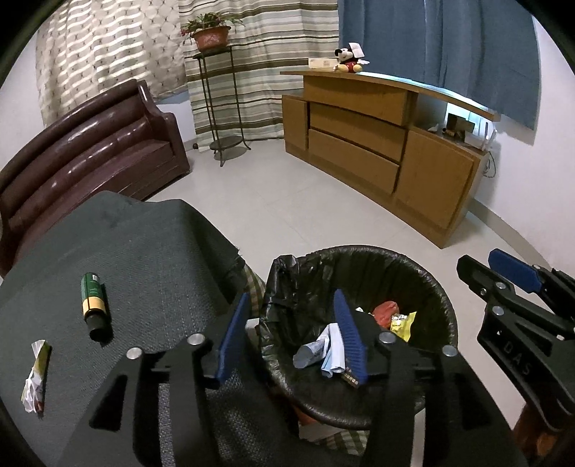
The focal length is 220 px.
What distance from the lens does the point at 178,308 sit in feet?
0.464

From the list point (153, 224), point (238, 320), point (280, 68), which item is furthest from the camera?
point (280, 68)

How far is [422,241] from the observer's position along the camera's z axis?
3.027 feet

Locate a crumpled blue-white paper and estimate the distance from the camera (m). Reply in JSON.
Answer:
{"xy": [319, 350], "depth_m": 0.256}

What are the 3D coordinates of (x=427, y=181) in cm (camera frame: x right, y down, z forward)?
(57.7, -25.7, 78.2)

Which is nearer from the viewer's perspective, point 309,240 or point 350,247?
point 350,247

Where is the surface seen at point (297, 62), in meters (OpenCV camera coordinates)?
(0.044, -1.402, 1.304)

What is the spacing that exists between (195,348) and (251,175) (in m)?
1.464

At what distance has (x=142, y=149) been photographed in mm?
1255

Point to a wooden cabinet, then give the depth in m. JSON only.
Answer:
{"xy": [376, 143], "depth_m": 0.916}

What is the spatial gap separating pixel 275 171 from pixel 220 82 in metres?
0.945

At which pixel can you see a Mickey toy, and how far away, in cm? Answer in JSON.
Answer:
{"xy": [348, 58], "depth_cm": 86.2}

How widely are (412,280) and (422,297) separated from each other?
0.030 metres

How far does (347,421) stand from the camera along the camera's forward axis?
14.9 cm

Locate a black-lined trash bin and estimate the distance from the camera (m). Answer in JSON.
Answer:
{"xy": [427, 276], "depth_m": 0.262}

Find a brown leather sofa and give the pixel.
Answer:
(90, 151)

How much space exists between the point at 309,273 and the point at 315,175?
1186mm

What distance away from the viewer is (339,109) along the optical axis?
0.974 metres

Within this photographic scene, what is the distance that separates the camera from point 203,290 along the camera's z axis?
6.04 inches

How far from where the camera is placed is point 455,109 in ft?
2.587

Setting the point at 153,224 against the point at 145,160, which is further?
the point at 145,160

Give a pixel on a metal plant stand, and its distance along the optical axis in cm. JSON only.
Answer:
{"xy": [228, 142], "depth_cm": 160.5}

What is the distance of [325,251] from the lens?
301 millimetres
